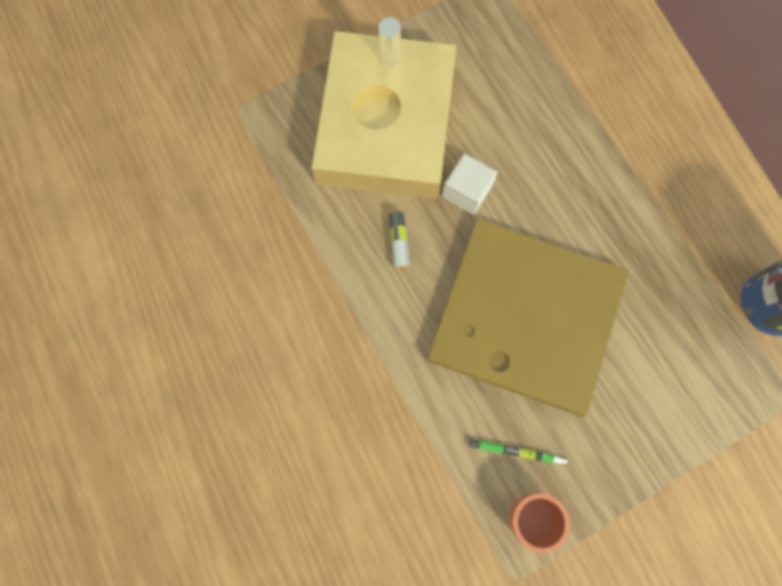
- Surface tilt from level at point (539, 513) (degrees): 1°
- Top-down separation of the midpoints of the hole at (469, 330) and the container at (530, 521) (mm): 161 mm
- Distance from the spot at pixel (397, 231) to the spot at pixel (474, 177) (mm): 81 mm
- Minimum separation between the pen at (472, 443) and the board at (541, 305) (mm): 38 mm
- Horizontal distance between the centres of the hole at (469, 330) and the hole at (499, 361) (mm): 36 mm
